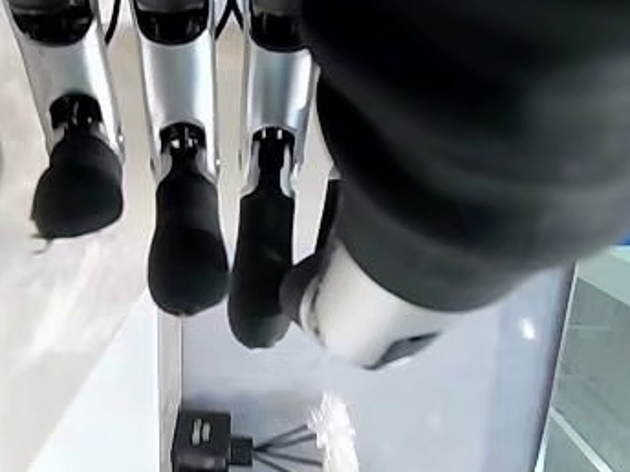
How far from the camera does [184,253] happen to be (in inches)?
5.19

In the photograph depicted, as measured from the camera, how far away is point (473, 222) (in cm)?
7.0

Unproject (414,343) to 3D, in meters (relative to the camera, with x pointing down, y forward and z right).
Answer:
(0.020, 0.108, 0.018)

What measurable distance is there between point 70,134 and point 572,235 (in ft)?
0.334

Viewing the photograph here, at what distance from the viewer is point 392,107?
6.3 centimetres

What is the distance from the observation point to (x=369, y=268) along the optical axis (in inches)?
3.50

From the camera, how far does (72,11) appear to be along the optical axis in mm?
107

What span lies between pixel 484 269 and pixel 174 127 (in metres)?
0.095

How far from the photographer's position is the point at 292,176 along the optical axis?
15.2cm

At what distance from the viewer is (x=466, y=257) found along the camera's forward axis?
0.245 feet

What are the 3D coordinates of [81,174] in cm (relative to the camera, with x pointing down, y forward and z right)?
(-1.3, 11.7, -5.0)

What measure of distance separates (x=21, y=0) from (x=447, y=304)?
91 millimetres

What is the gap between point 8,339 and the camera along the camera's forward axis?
0.583ft

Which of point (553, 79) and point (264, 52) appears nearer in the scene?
point (553, 79)

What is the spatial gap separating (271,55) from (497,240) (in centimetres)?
8.2

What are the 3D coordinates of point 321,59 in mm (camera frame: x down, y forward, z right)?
(-21, 68, 1)

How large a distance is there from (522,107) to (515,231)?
1.8 centimetres

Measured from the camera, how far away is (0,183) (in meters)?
0.161

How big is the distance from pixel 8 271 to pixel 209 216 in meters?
0.079
